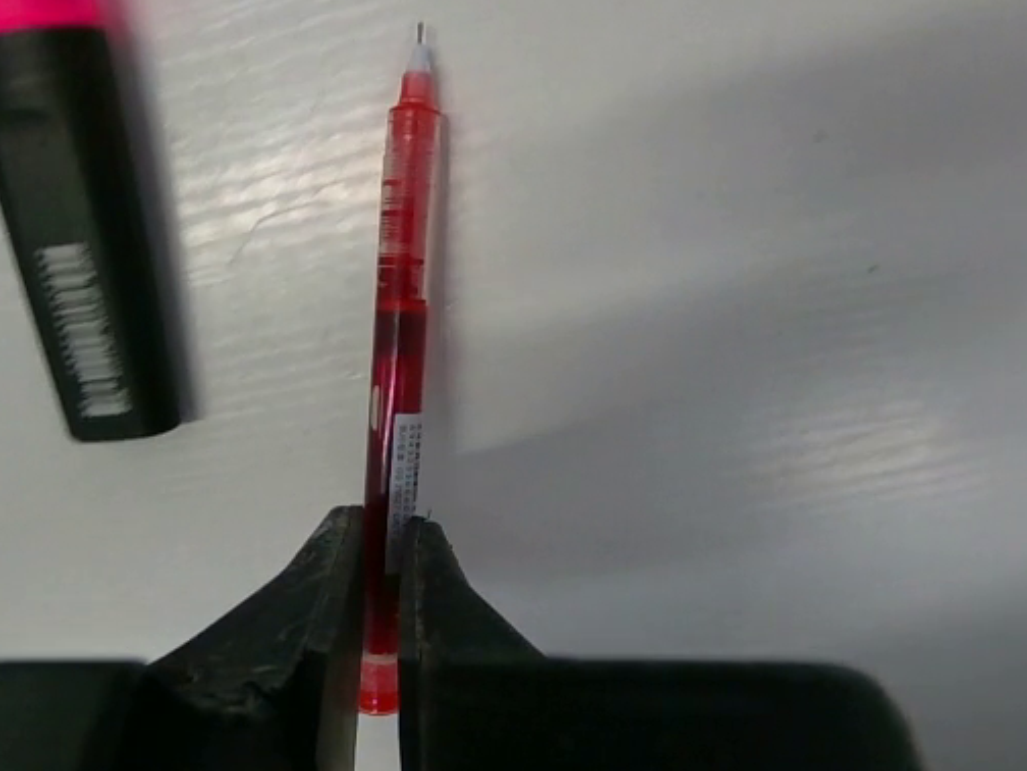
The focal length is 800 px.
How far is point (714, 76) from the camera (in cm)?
13.4
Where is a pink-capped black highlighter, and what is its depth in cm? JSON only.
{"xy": [25, 19], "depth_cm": 13.1}
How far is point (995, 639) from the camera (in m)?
0.156
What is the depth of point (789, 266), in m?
0.141
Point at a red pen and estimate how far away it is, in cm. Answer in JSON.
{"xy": [414, 119], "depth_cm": 13.5}
